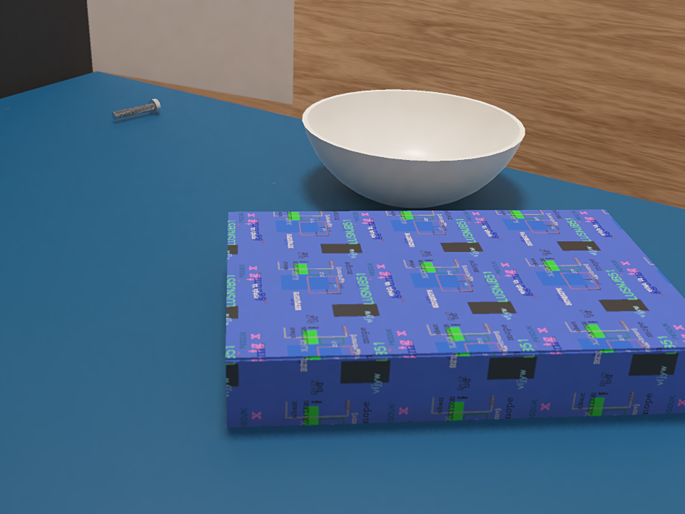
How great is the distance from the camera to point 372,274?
41.4 centimetres

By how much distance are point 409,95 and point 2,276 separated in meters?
0.301

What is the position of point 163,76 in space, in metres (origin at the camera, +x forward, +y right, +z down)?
(3.690, -0.724, -0.730)

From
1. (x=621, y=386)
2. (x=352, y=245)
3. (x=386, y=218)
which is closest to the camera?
(x=621, y=386)

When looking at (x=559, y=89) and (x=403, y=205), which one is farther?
(x=559, y=89)

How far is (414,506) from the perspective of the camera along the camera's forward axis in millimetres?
325

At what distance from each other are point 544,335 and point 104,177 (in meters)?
0.331

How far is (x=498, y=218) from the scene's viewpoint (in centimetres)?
47.5

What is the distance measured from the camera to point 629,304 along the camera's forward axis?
1.305 ft

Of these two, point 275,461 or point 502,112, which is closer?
point 275,461

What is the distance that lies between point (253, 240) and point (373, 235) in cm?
5.9

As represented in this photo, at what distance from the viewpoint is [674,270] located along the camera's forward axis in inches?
19.70

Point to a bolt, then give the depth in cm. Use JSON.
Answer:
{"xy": [138, 110], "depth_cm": 69.4}

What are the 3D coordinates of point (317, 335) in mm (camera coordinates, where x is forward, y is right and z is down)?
(365, -10, 31)

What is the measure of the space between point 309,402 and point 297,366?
18mm

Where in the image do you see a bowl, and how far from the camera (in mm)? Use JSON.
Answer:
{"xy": [412, 137], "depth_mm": 629}

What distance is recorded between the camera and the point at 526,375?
1.196 feet

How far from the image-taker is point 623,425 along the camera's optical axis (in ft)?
1.222

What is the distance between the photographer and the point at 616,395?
14.73 inches
